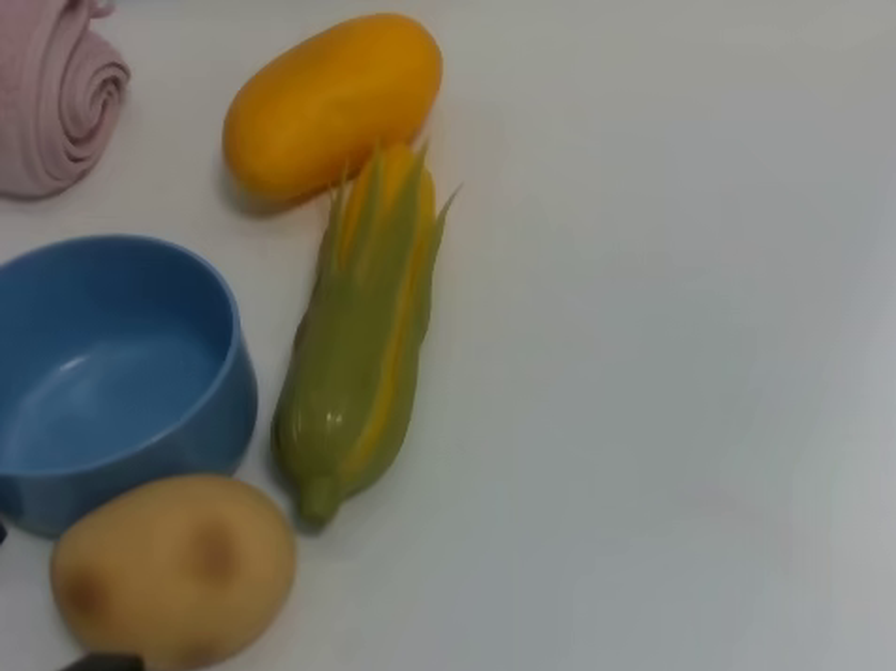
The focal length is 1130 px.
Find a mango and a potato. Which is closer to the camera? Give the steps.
Mango: at (333, 104), depth ≈ 51.2 cm
Potato: at (175, 570), depth ≈ 35.7 cm
Compare the depths: 35.7 < 51.2
Answer: potato
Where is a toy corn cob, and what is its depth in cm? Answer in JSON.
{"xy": [361, 339], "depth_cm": 43.4}
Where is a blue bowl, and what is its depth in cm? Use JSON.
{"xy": [113, 376], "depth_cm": 47.0}
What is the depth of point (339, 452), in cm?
41.4
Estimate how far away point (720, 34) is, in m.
0.643
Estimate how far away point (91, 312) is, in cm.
46.2
